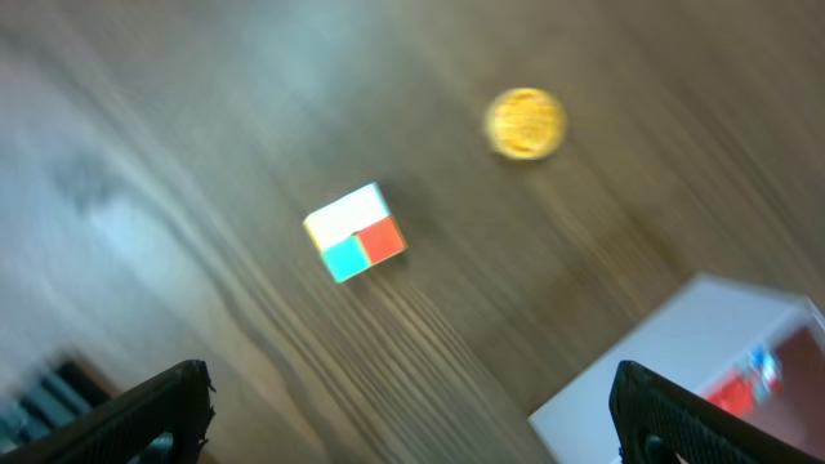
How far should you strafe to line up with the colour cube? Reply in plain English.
Looks like 0.038 m left.
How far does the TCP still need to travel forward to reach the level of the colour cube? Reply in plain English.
Something like 0.178 m.
